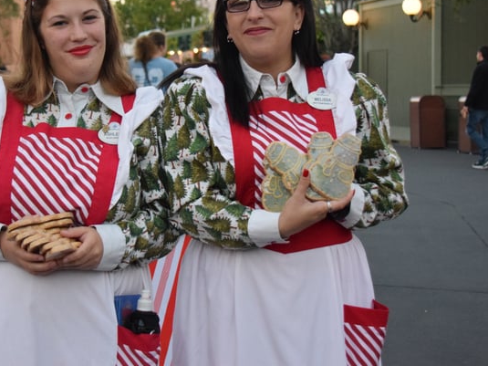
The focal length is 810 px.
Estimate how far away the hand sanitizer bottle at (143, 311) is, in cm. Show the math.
Edges: (145, 289), (145, 333)
Actual size ≈ 13.8 cm
Size in pixels = 333 - 289 = 44 px
Distance = focal length × actual size / size in pixels = 810 × 13.8 / 44 = 254.0 cm
